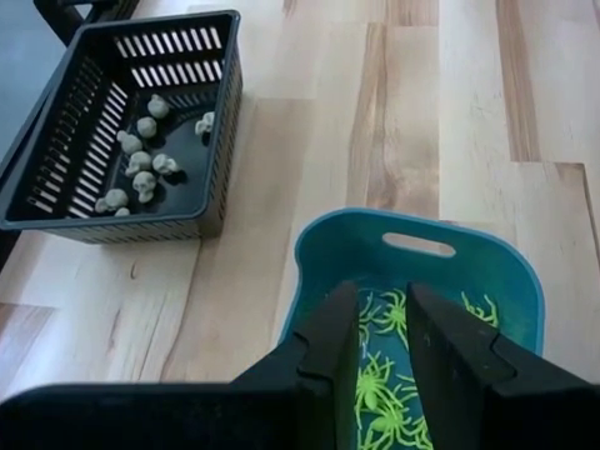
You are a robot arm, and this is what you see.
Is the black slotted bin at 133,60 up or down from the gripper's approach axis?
It's up in the gripper's frame.
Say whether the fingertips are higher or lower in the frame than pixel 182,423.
In the frame, the fingertips appear higher than pixel 182,423.
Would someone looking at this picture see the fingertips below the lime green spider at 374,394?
No.
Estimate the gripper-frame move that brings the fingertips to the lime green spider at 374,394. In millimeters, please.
You'd move 3 millimeters to the right, 83 millimeters down and 56 millimeters forward.
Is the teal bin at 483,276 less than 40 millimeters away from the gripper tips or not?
No
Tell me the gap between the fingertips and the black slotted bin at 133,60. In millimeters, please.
approx 279 millimeters
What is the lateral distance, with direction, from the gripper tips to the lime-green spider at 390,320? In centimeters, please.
It's 1.2 centimeters to the right.
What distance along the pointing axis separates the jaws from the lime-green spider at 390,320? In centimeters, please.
8.3 centimeters along the approach axis.
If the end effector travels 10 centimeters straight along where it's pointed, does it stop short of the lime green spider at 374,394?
No
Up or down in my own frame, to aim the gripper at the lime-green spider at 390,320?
Shift down.
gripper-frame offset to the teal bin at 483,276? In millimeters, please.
Using the gripper's own axes, the move from the fingertips to the teal bin at 483,276 is 51 millimeters to the right, 27 millimeters down and 68 millimeters forward.
